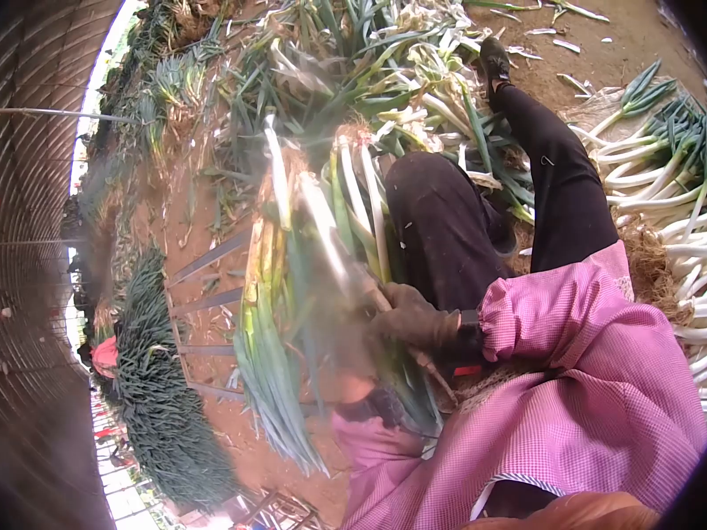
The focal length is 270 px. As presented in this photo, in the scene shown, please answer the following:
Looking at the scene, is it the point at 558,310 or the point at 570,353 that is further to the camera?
the point at 558,310

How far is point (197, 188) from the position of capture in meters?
1.401

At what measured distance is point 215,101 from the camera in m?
1.316

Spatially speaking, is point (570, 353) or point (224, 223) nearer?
point (570, 353)

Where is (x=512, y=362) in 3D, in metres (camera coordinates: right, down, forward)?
(0.206, 0.125, 0.289)

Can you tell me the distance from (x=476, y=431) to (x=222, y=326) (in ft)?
4.769

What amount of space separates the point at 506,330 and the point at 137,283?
88.66 inches

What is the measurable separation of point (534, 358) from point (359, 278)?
0.265 meters

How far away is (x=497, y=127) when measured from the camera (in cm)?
62.5

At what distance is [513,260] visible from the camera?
0.691 metres

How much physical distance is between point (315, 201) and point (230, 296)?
52.9cm

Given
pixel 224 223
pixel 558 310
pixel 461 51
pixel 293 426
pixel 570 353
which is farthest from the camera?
pixel 224 223

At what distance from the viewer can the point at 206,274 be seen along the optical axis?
1355mm

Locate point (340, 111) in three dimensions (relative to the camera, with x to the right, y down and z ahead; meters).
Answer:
(-0.037, -0.491, 0.766)

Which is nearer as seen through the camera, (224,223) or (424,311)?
(424,311)

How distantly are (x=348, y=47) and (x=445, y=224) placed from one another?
825 millimetres

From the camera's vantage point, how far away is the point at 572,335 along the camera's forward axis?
0.706ft

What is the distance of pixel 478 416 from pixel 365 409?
188 millimetres

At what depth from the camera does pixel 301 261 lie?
60.5 centimetres

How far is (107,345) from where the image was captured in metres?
1.691

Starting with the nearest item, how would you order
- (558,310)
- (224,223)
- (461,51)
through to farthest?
(558,310), (461,51), (224,223)

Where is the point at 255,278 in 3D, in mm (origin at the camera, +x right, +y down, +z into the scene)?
(-218, 31, 577)

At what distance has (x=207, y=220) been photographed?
1.366 m
